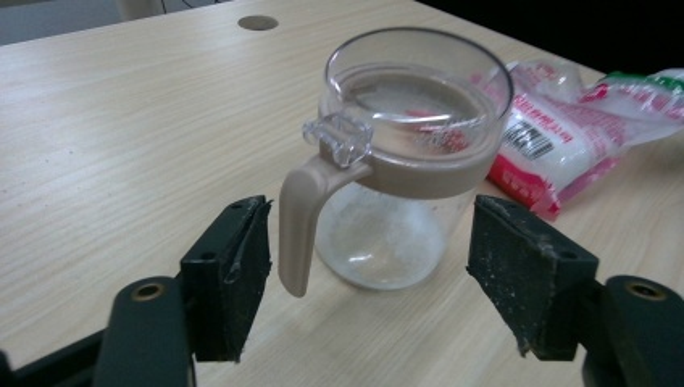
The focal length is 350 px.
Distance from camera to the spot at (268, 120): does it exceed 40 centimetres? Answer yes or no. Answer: No
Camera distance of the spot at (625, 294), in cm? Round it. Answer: 6 centimetres from the camera.
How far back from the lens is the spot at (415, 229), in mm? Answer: That's 156 millimetres.
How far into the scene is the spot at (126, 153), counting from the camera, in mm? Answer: It's 249 millimetres away.
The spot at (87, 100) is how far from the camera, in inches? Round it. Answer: Close to 11 inches.
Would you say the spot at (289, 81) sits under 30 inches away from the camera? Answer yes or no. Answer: Yes
